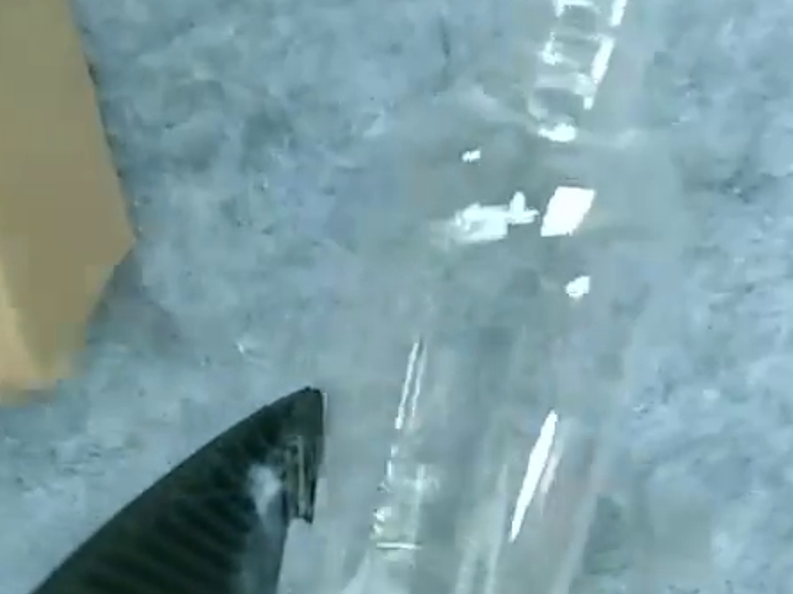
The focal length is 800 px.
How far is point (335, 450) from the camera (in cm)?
14.5
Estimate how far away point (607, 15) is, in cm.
11.2
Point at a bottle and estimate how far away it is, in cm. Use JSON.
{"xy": [518, 260], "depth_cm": 12.8}
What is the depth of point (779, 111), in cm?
11.7
